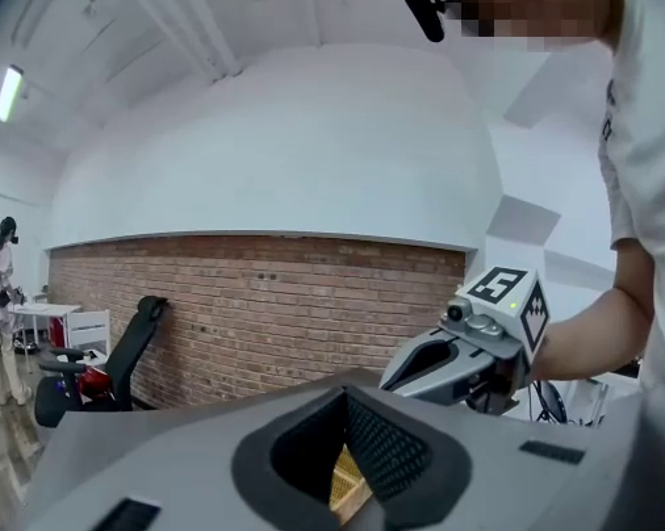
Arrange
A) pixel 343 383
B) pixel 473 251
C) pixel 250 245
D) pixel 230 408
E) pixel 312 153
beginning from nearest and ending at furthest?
pixel 230 408 < pixel 343 383 < pixel 473 251 < pixel 312 153 < pixel 250 245

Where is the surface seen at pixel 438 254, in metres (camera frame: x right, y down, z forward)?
(0.591, -0.072, 1.035)

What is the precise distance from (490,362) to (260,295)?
3.683ft

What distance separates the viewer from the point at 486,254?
2.692ft

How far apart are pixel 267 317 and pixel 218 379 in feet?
1.852

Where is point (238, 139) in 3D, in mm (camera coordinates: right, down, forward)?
(-589, -800, 1105)

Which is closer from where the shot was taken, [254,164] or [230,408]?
[230,408]

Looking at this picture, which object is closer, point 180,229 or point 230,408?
point 230,408

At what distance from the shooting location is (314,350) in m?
1.036

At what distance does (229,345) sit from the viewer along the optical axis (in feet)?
3.562

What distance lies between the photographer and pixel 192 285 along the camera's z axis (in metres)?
1.158

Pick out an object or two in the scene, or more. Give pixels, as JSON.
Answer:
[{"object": "black office chair", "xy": [137, 345]}]

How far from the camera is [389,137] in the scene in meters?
1.006

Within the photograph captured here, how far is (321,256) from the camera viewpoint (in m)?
1.098

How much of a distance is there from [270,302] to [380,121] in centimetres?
123.0

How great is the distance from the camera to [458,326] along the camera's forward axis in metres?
0.187

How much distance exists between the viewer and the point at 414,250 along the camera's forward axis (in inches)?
41.40

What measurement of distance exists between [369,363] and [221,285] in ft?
3.262
